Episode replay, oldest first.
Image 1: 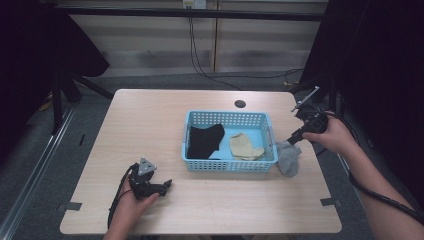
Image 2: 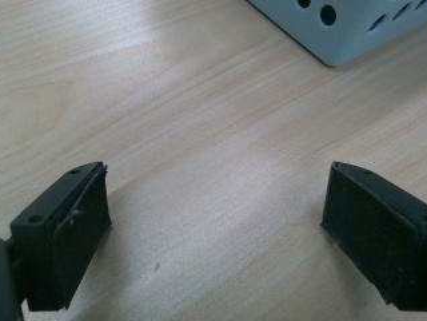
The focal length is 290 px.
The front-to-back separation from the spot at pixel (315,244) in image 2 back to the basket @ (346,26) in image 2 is 3.0 cm.
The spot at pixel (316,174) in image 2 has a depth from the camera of 14.6 cm.
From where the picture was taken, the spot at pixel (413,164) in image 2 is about 15.5 cm away.
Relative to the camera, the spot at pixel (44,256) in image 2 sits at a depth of 6.1 cm.
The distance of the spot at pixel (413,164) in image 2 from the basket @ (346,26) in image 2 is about 8.0 cm.
